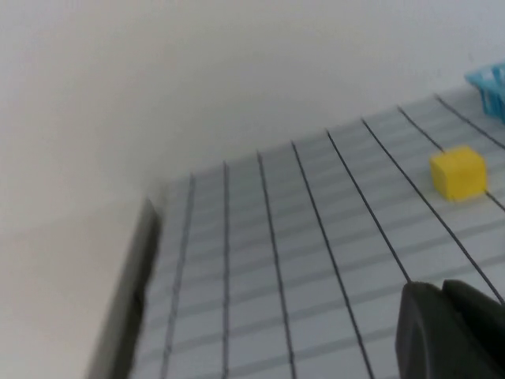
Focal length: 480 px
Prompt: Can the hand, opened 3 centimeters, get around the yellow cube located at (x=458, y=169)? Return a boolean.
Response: false

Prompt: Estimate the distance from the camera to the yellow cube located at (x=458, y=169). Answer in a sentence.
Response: From the viewpoint of this photo, the yellow cube located at (x=458, y=169) is 44 centimeters away.

